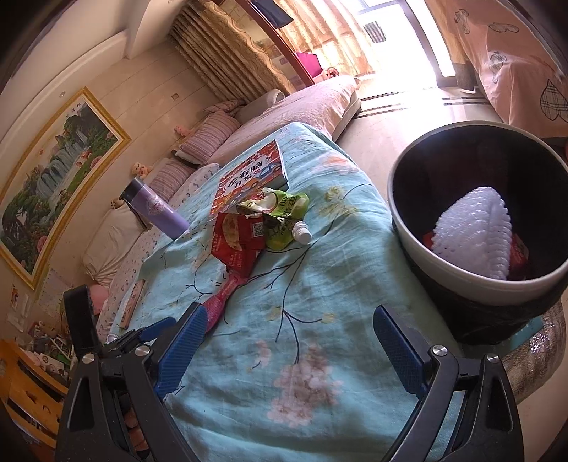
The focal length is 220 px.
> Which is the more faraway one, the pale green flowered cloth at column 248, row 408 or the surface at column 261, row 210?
Of the pale green flowered cloth at column 248, row 408 and the surface at column 261, row 210, the one with the larger depth is the surface at column 261, row 210.
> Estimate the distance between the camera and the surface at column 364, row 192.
The surface at column 364, row 192 has a depth from the camera of 230 millimeters.
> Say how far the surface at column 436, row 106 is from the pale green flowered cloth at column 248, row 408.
The segment joining the surface at column 436, row 106 and the pale green flowered cloth at column 248, row 408 has a length of 1854 millimeters.
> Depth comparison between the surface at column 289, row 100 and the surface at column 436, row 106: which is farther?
Between the surface at column 289, row 100 and the surface at column 436, row 106, the object deeper in the scene is the surface at column 289, row 100.
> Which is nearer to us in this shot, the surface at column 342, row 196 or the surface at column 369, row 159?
Checking the surface at column 342, row 196 against the surface at column 369, row 159, the one with less depth is the surface at column 342, row 196.
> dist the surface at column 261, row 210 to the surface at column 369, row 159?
The vector from the surface at column 261, row 210 to the surface at column 369, row 159 has a length of 1086 millimeters.
